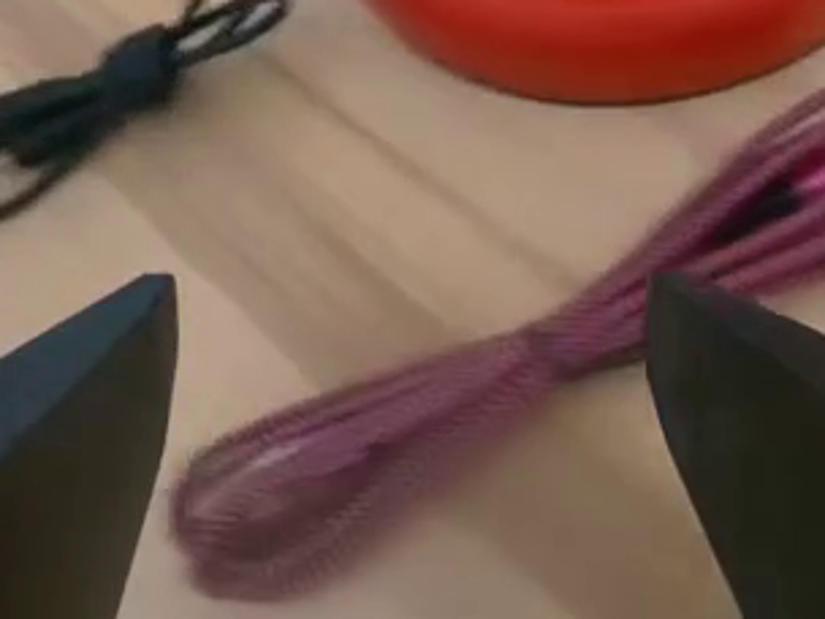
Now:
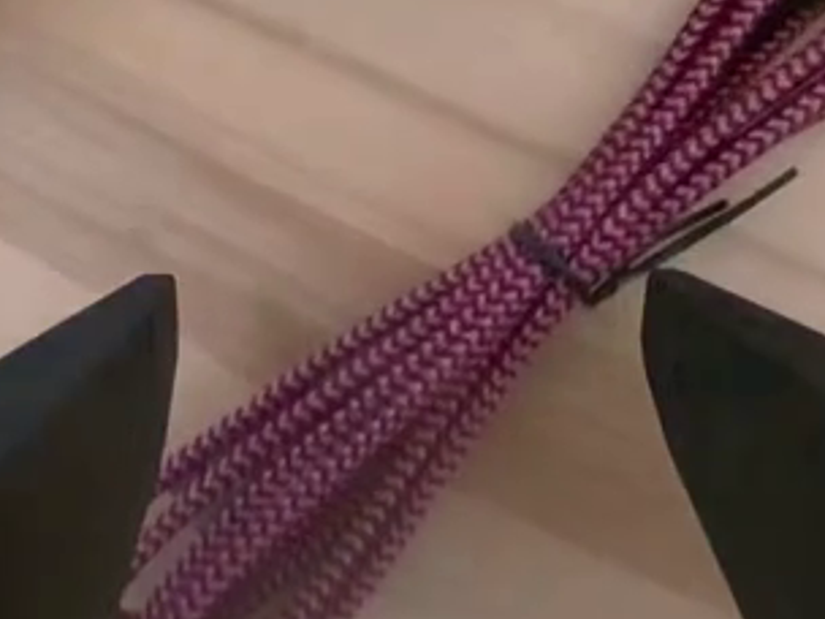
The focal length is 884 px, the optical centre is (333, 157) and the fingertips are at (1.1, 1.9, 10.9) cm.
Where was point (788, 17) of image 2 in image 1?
[758, 220]
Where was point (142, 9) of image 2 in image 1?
[324, 134]
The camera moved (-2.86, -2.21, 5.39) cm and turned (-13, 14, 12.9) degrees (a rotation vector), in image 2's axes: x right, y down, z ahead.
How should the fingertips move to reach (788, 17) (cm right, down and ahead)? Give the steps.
Match in image 1: (758, 220)
Lens distortion: small
Corrected for the turn = (758, 220) rotated by (13, -14, -12.9) degrees = (503, -46)
Shift in x = 503 - 788 = -285 px
Pixels from centre = 503 - 333 = 170 px
Depth = (focal length · move right - pixels from centre · move ahead) / shift = (884 · (-2.86) - 170 · 5.39) / (-285) = (-2528.24 - 916.3) / (-285) = -3444.54 / (-285) = 12.1 cm
Right of the camera = (x - centre x) · depth / focal length = (788 - 333) · 12.1 / 884 = 6.2 cm
Down from the camera = (y - centre y) · depth / focal length = (17 - 157) · 12.1 / 884 = -1.9 cm
Offset = (right, down, depth) - fingertips = (6.2, -1.9, 12.1) - (1.1, 1.9, 10.9) = (5.1, -3.8, 1.2) cm
Between the fingers? no
